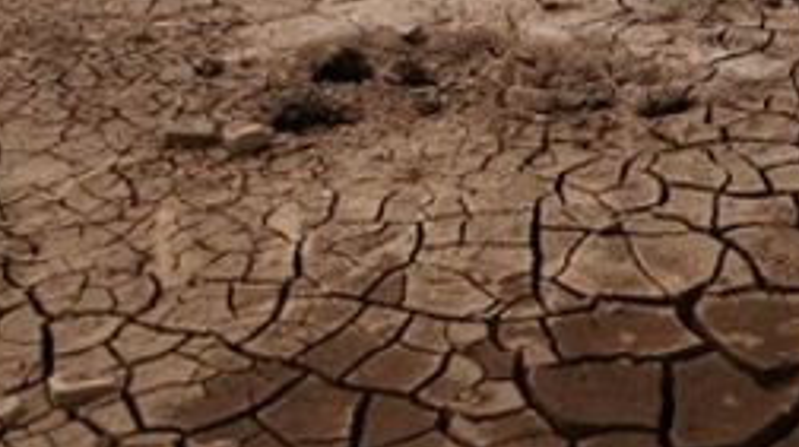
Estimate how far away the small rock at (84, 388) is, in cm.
302.9
